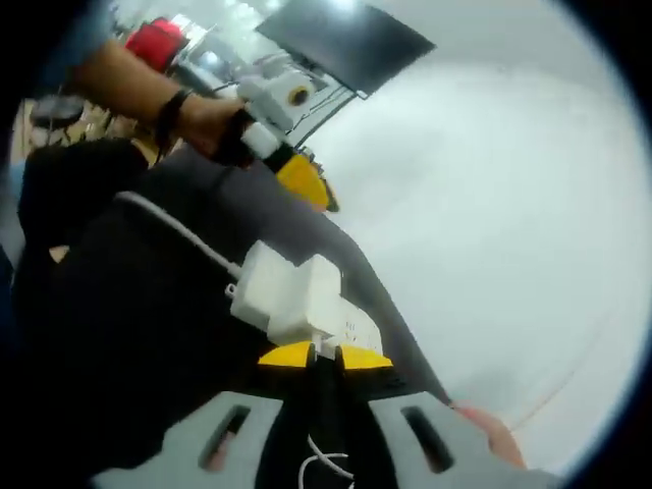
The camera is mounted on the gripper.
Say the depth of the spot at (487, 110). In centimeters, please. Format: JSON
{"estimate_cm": 71.9}
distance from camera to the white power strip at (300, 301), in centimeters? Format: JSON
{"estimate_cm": 13.6}
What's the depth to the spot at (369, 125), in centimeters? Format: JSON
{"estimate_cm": 145.8}
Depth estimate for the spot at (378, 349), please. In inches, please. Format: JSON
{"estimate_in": 10.0}
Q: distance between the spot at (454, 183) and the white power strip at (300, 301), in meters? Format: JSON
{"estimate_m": 0.819}
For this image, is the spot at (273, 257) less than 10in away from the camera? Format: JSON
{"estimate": true}
